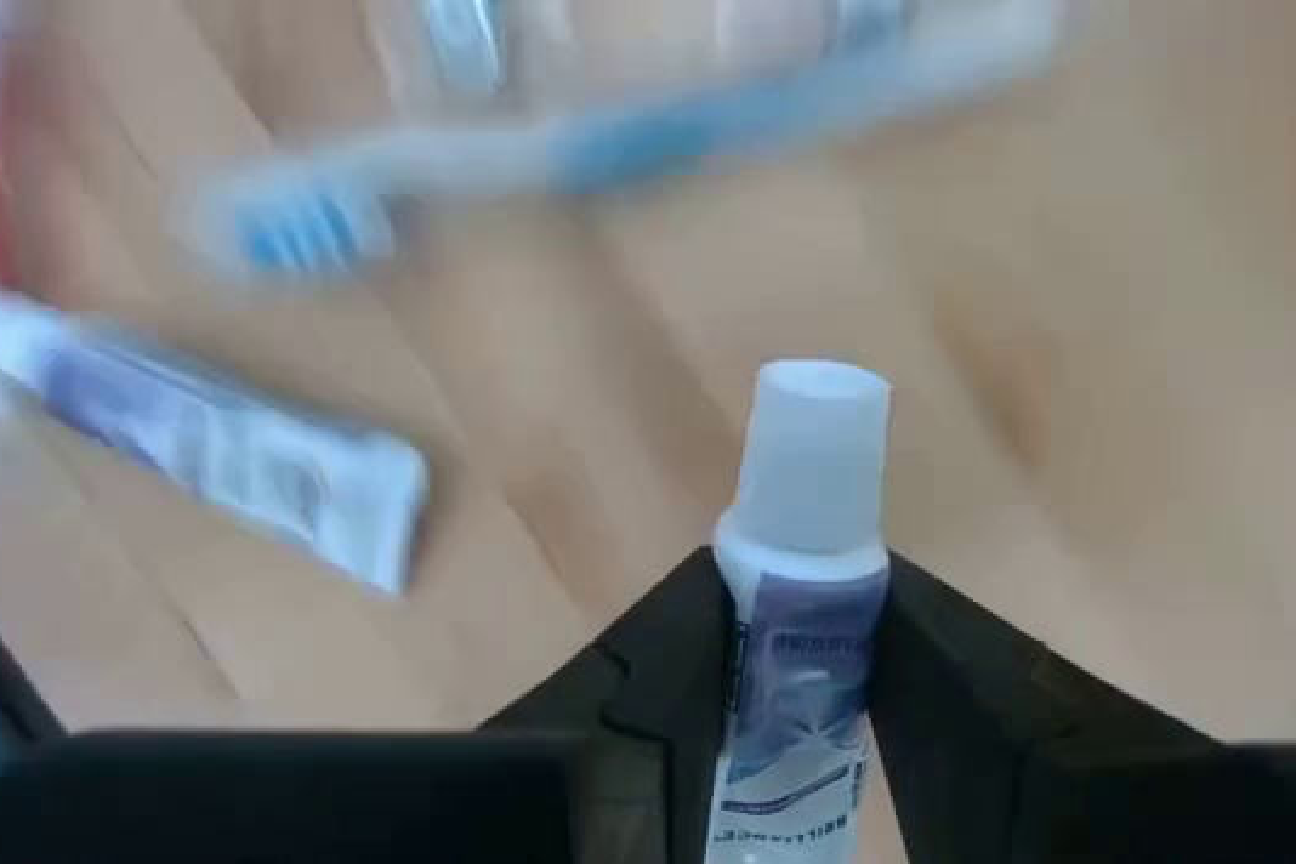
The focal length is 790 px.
The distance separating the toothbrush located at (290, 219) and the tube cap located at (806, 496) is roughly 12.3cm.
To grasp the tube cap located at (806, 496), the gripper must open about 1.6cm.
The scene depth at the tube cap located at (806, 496) is 9.0cm.
The image puts the toothpaste tube located at (307, 474) at a depth of 16.3cm.
